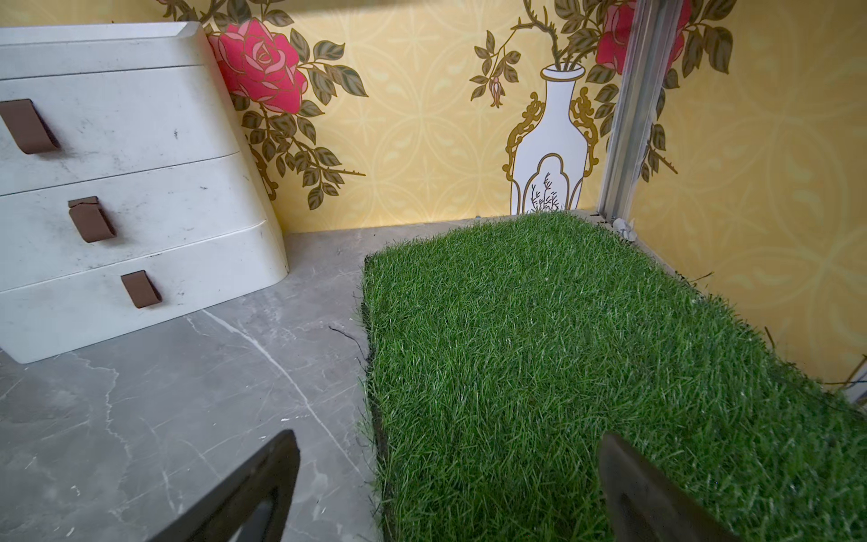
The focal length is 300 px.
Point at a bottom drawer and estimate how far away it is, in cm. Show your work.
Pixel: (82, 306)
Edge pixels: (131, 259), (149, 326)
Apparent size = sqrt((149 - 131)^2 + (326 - 259)^2) = 69 px
Actual size: about 7.6 cm
Distance = focal length * actual size / apparent size = 300 * 7.6 / 69 = 33.0 cm
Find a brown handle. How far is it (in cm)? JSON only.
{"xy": [91, 222], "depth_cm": 29.4}
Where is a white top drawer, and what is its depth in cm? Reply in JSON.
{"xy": [142, 119], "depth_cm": 28.9}
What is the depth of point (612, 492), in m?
0.086
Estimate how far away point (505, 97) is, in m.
0.468
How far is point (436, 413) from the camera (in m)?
0.236
